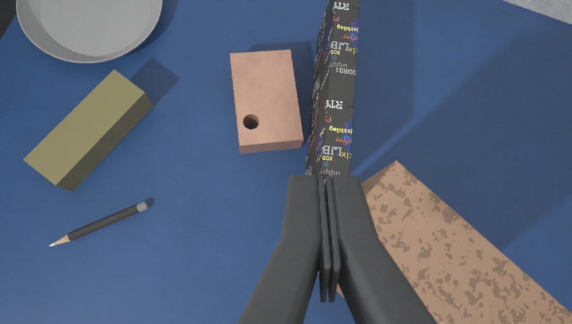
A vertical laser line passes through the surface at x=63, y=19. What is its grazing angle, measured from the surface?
90 degrees
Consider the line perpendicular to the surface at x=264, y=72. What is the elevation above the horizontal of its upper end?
90 degrees
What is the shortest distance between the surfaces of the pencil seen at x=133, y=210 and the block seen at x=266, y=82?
10.5 centimetres
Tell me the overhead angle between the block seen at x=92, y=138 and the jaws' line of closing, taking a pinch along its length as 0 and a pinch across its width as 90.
54 degrees
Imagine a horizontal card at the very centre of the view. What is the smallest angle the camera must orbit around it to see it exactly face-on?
15 degrees
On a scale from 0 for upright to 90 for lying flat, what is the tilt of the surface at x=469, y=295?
90 degrees
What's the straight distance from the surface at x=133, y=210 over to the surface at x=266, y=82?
18.4 centimetres
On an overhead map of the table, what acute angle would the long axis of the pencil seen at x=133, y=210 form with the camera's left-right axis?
25 degrees
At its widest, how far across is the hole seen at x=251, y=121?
1.6 centimetres
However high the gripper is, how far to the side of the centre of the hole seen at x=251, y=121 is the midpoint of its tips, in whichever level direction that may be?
11.6 centimetres
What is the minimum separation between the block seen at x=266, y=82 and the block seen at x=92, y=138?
8.6 centimetres
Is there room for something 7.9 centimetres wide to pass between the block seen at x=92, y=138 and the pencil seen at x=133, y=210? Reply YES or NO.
NO
